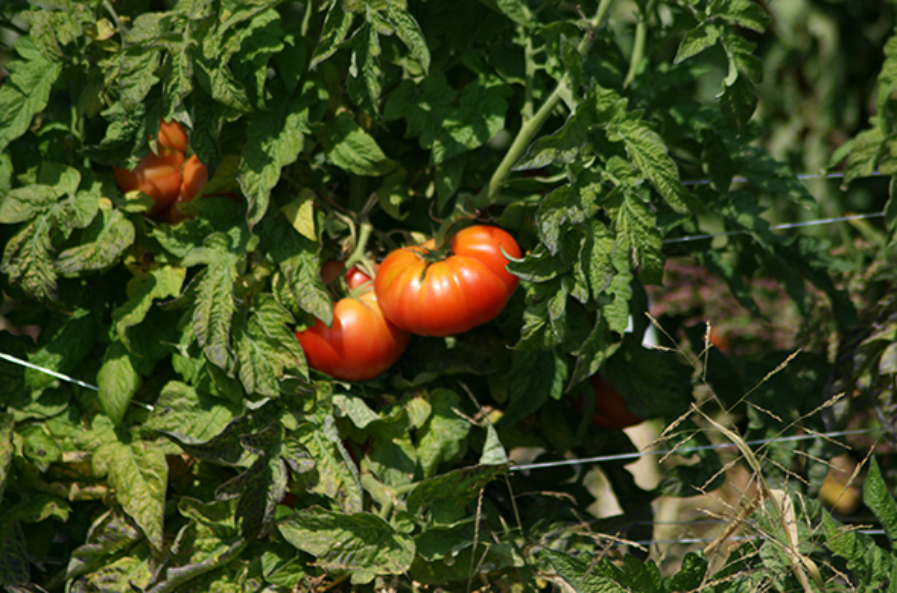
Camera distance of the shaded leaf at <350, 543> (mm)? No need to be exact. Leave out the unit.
833
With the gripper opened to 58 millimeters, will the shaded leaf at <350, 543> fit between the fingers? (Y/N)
Y
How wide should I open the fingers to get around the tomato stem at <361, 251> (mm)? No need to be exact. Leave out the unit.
8
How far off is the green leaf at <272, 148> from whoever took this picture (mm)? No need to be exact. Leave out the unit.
835
